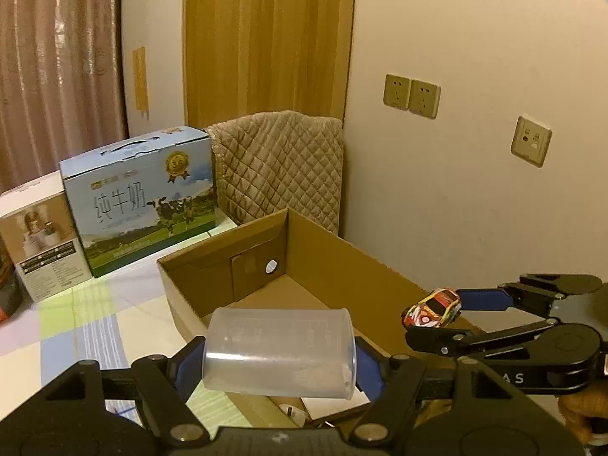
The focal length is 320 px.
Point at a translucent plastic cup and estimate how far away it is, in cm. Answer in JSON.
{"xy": [257, 351], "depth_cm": 13.2}
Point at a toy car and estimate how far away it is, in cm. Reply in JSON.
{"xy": [440, 307], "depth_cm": 21.2}
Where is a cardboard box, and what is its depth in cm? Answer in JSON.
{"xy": [140, 195], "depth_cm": 48.4}
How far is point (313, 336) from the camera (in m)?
0.137
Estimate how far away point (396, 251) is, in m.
0.910
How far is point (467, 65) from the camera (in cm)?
50.8
